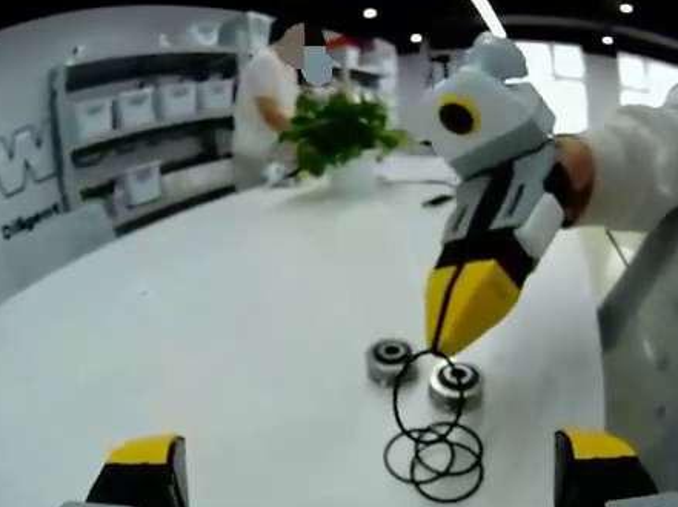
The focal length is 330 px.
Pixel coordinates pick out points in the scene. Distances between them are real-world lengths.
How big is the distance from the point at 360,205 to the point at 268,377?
0.57m

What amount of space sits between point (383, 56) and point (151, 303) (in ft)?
15.66

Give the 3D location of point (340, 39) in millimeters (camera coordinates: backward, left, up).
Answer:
(-3479, 35, 2693)

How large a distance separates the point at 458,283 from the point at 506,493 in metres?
0.13

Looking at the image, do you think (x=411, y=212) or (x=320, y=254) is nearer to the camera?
(x=320, y=254)

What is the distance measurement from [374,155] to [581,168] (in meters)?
0.77

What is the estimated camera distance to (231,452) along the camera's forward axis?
0.19 meters

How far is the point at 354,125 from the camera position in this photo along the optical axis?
31.76 inches

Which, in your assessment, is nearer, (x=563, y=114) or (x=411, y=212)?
(x=411, y=212)

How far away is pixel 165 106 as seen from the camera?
5.961ft

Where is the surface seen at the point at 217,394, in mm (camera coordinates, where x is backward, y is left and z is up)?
(-242, 104, -114)

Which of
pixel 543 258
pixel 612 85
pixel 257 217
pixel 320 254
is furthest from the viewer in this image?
pixel 612 85

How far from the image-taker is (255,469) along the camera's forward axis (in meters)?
0.17

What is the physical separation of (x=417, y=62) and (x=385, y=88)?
2.769 ft

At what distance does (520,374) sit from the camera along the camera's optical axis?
8.63 inches

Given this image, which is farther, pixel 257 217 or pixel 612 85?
pixel 612 85

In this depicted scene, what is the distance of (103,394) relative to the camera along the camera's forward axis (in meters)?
0.24

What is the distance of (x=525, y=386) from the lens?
206 millimetres

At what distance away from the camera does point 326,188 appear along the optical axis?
3.490 ft

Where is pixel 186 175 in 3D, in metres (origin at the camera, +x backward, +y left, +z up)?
(-2.303, 1.177, 0.617)

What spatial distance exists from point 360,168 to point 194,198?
2046 mm

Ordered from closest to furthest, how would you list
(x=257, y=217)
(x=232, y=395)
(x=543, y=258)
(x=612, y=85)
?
(x=232, y=395)
(x=543, y=258)
(x=257, y=217)
(x=612, y=85)

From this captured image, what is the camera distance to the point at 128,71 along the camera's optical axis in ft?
5.73
